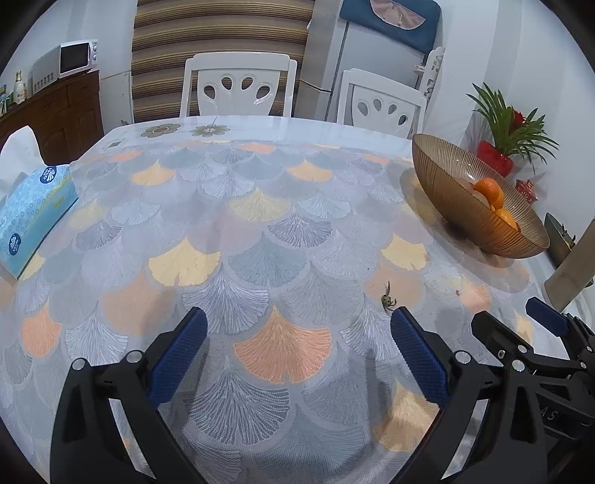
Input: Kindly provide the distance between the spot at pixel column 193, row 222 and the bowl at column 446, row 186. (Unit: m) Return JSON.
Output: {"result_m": 0.252}
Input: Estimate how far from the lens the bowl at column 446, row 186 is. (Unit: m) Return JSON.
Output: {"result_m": 0.201}
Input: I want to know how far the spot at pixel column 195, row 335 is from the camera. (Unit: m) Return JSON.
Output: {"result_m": 0.095}
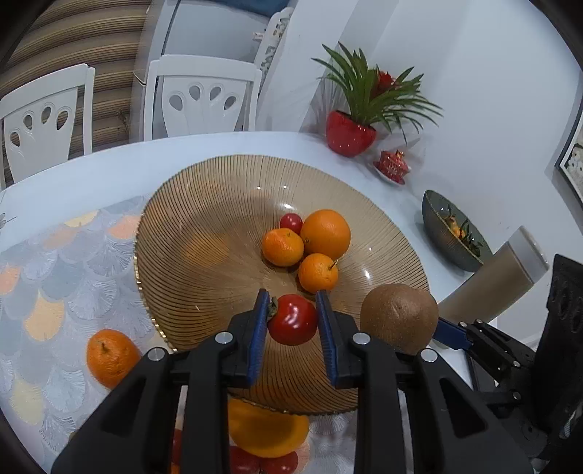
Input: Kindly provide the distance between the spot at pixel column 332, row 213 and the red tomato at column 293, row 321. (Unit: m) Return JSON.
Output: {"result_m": 0.153}
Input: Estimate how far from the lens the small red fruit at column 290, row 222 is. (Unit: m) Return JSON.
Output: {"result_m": 0.256}
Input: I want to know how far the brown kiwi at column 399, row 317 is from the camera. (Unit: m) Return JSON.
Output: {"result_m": 0.115}
